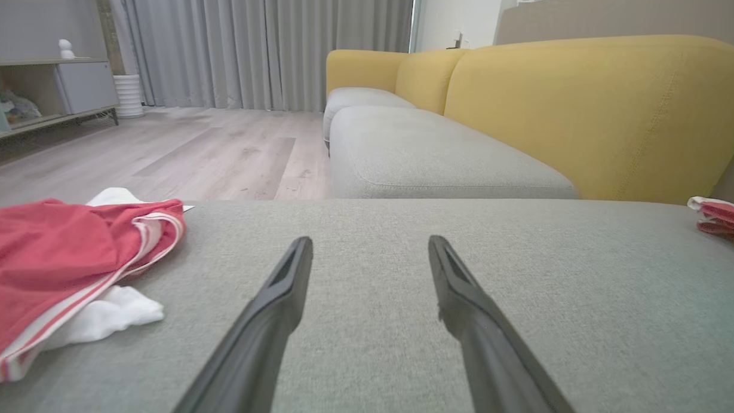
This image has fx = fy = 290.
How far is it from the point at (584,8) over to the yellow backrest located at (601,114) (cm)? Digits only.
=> 74.3
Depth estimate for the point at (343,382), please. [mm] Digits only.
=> 171
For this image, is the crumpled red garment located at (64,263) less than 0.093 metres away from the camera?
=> No
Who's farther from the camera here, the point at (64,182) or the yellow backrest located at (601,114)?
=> point at (64,182)
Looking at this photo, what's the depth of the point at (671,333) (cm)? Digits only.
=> 21.2
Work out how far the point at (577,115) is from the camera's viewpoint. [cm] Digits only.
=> 76.8
